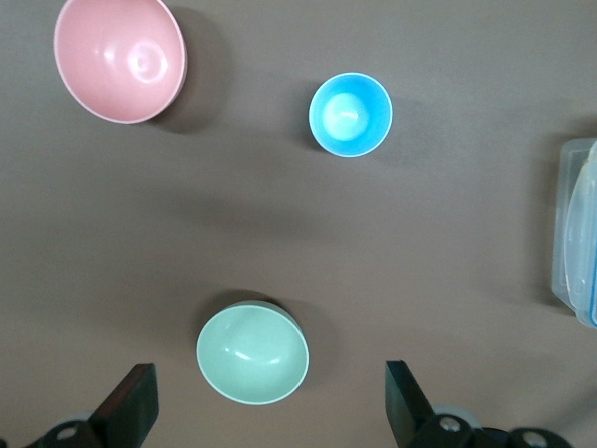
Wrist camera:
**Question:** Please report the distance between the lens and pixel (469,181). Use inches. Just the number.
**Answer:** 17.5

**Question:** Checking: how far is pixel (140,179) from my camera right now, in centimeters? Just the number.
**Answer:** 47.0

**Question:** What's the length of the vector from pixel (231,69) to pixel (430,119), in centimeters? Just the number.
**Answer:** 22.8

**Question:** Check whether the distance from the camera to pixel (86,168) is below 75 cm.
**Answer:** Yes.

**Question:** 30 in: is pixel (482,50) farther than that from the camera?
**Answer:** No.

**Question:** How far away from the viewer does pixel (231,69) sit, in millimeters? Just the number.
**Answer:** 432

